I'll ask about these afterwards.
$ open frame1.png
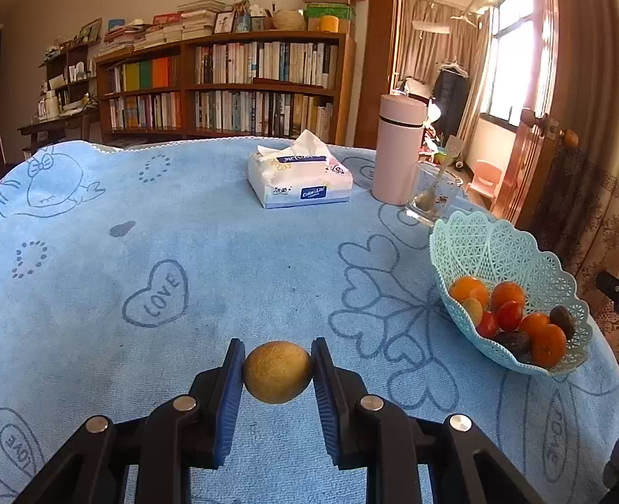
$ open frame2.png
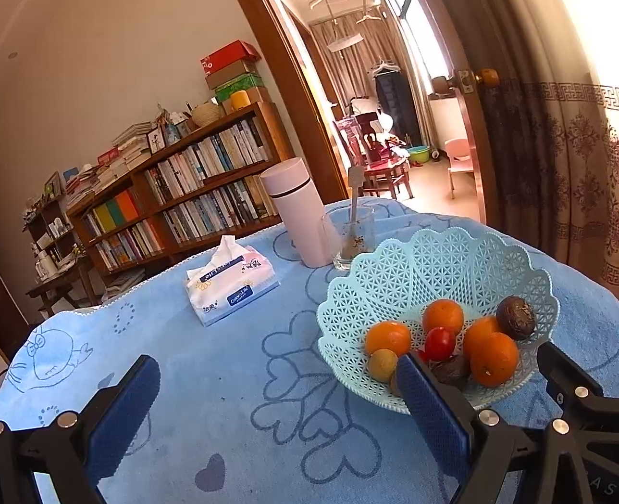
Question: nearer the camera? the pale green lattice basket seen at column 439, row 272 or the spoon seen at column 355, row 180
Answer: the pale green lattice basket

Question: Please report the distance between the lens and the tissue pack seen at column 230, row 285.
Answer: about 396 mm

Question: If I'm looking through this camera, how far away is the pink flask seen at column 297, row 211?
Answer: about 406 mm

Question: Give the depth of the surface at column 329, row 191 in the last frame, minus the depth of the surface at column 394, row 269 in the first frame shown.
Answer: 1166 mm

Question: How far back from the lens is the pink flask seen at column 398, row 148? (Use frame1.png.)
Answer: about 381 mm

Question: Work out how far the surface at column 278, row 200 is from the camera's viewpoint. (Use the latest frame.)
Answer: about 401 mm

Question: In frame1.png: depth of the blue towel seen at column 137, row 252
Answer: about 267 mm

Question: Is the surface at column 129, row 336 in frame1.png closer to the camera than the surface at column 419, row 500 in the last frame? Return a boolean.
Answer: false

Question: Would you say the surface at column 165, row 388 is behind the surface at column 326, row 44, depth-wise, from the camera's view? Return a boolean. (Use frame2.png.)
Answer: false

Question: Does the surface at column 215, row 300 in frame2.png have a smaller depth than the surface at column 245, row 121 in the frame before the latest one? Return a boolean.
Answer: true

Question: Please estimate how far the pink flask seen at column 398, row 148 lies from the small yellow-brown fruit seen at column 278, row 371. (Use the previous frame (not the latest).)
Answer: about 362 mm

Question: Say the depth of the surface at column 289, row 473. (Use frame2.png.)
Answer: about 178 mm

